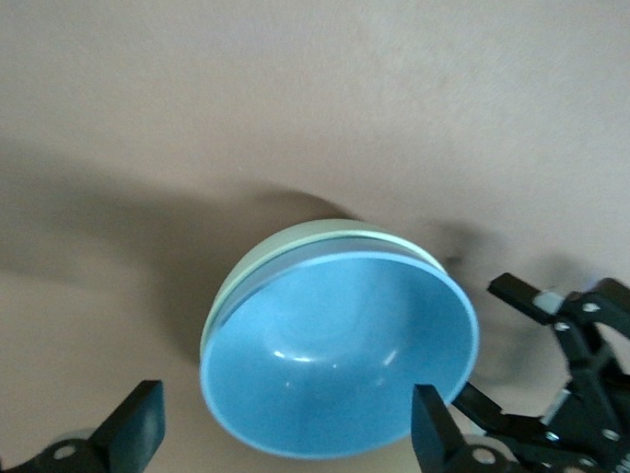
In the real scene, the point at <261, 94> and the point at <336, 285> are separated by 11.0 centimeters, point to point.
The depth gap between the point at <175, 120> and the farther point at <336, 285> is 4.1 centimeters.
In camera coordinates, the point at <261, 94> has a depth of 20.5 centimeters.
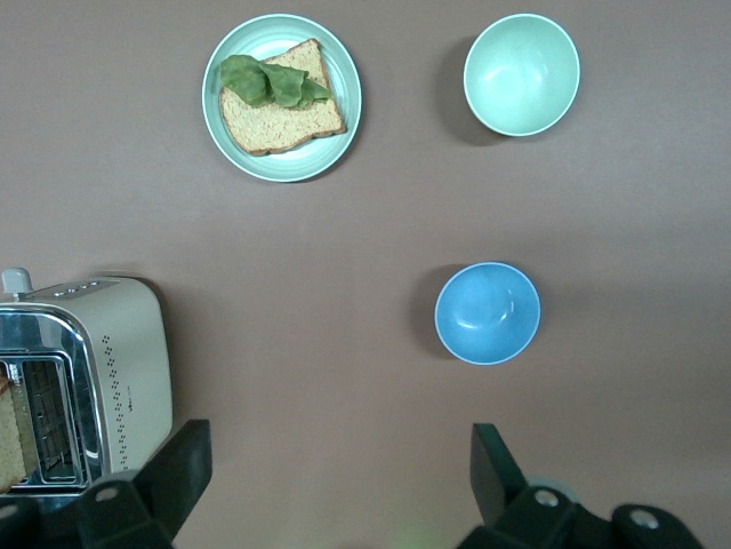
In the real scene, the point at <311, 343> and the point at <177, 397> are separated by 21.6 centimeters, point to point.
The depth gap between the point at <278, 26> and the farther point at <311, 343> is 8.6 centimeters.
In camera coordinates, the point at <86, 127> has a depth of 57.8 centimeters.
